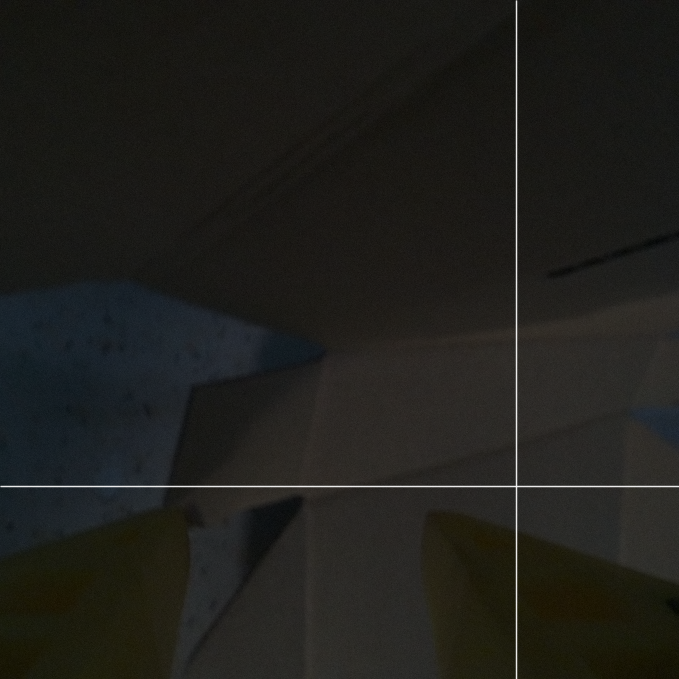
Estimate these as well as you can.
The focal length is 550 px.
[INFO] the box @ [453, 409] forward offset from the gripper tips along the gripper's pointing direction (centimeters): 7
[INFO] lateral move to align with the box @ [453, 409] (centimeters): right 4
